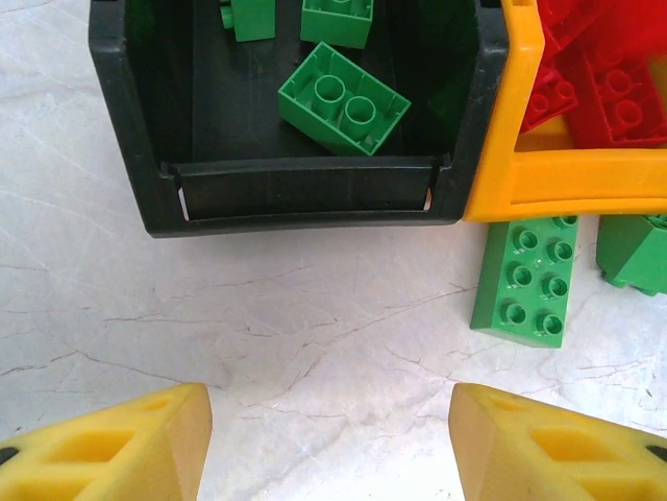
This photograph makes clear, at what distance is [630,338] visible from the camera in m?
0.19

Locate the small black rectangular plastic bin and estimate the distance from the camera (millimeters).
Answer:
(303, 193), 149 millimeters

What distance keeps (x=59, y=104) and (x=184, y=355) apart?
0.13 m

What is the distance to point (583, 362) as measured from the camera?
0.19 metres

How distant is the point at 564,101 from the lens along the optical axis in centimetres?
18.5

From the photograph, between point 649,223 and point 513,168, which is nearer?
point 513,168

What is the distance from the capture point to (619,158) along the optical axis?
0.16 metres

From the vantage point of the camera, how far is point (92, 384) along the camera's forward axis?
0.16 metres

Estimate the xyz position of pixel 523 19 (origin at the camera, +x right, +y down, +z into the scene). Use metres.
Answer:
(0.060, -0.071, 0.123)

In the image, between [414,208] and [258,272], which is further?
[258,272]

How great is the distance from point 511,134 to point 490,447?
0.11 meters

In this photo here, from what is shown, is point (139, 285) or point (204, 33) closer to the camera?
point (139, 285)

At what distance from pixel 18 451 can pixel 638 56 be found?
26.5cm

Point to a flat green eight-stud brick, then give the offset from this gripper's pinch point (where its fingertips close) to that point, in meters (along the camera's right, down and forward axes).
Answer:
(524, 280), offset (0.082, -0.023, 0.078)

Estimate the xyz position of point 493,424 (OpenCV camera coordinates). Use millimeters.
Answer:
(29, 30, 70)

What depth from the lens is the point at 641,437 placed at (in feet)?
0.21

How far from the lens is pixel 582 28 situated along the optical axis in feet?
0.55

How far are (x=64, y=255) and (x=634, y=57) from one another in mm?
276

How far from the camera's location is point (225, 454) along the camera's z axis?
16.2 cm
